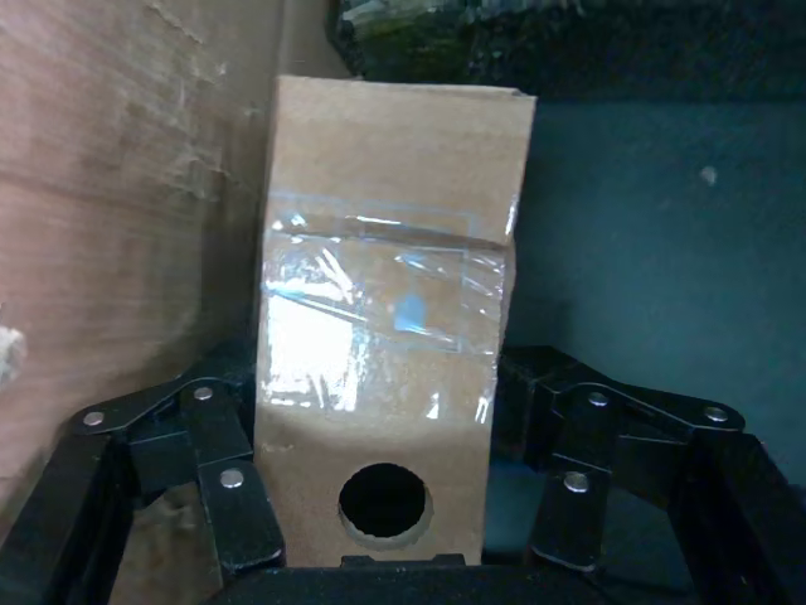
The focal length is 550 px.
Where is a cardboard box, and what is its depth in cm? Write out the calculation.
Location: (396, 175)
Endpoints: (261, 313), (499, 337)
Apparent size = √((499 − 261)² + (337 − 313)²) = 239 px
Physical size ≈ 5.3 cm
Depth = focal length × physical size ÷ apparent size = 550 × 5.3 ÷ 239 = 12.2 cm
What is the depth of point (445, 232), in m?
0.119
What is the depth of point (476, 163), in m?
0.118
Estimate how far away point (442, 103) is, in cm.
11.7
